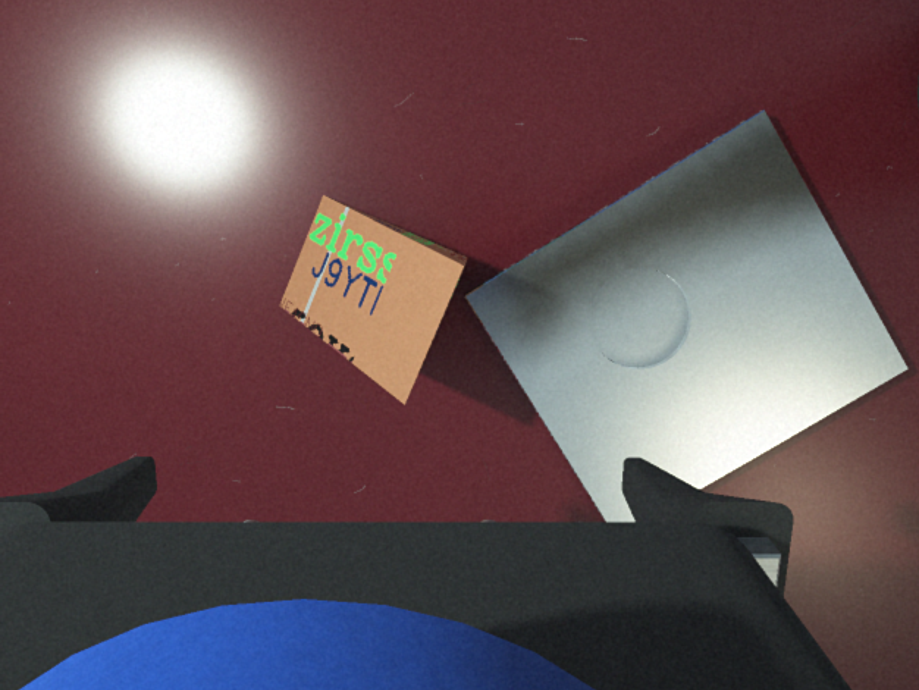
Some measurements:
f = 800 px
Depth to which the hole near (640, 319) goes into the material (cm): 0.4
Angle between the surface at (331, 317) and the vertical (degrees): 41
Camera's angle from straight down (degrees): 8
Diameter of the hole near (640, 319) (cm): 3.9
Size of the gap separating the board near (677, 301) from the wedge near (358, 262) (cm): 0.4
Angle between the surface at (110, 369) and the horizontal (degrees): 0
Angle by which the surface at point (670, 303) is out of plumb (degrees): 90
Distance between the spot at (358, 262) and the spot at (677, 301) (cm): 12.3
